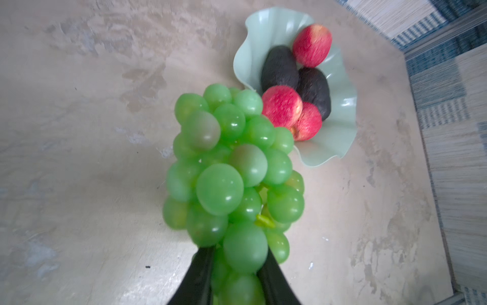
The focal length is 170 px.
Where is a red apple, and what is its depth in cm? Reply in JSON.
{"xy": [312, 45], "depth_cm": 25.1}
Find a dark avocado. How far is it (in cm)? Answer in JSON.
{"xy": [279, 69], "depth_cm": 25.3}
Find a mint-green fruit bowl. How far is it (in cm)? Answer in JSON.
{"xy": [274, 26], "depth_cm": 26.2}
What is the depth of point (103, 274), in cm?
16.1
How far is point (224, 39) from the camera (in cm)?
28.1
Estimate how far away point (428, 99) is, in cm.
60.0
